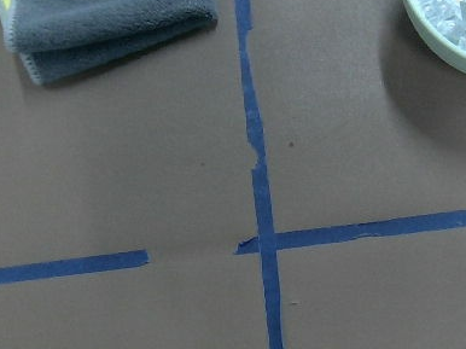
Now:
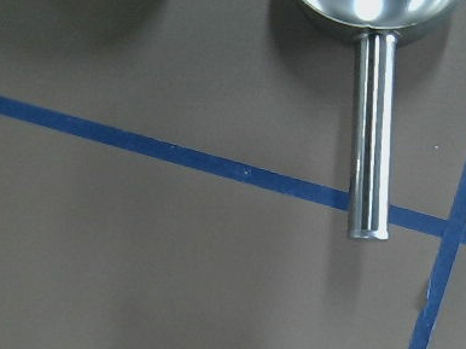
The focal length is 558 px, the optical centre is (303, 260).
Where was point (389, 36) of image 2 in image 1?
out of view
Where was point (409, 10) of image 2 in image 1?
out of view
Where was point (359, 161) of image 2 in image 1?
out of view
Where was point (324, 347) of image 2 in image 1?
out of view
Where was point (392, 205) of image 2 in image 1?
out of view
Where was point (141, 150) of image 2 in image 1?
out of view
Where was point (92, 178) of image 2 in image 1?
out of view
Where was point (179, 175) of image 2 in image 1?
out of view
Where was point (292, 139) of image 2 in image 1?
out of view
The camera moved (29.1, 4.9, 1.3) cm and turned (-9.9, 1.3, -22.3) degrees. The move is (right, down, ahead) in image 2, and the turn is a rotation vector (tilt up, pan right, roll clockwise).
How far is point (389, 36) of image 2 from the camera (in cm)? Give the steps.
Match in image 1: out of view, so can't triangulate
Depth by eye ~ 25.6 cm
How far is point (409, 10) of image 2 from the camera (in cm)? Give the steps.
Match in image 1: out of view, so can't triangulate
Depth by eye ~ 27.7 cm
